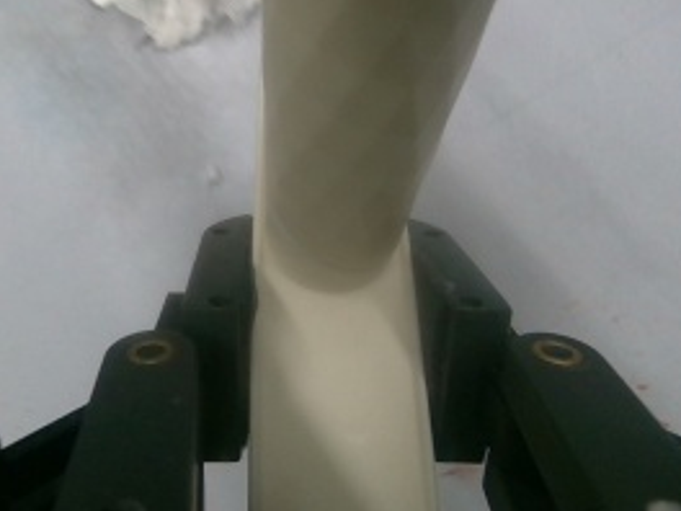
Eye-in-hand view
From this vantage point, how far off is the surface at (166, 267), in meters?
0.200
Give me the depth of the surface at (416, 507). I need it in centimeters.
7.6
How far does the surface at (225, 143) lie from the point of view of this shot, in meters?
0.218
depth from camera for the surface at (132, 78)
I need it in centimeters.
23.3
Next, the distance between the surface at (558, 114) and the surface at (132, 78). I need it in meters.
0.172
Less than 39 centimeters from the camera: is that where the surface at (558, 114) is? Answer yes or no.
Yes
